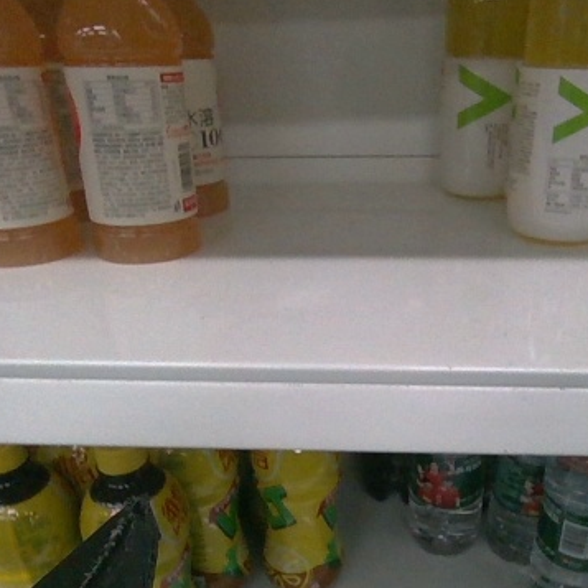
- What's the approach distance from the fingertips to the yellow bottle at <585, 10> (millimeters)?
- 330 mm.
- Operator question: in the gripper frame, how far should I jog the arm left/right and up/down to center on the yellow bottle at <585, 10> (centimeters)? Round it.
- Right 11 cm, then up 6 cm.
